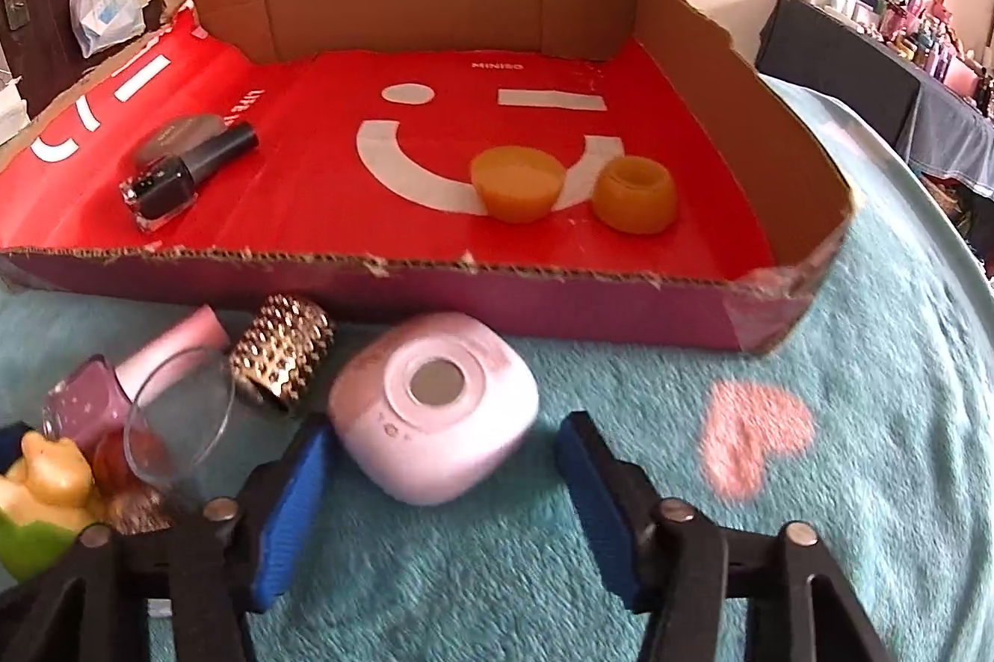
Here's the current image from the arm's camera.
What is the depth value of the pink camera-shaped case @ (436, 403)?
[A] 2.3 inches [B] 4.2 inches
B
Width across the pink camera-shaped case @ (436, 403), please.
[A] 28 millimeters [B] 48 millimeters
B
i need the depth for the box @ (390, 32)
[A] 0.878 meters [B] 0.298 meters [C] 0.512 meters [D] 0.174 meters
B
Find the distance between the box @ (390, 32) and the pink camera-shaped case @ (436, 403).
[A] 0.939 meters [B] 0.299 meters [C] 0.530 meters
B
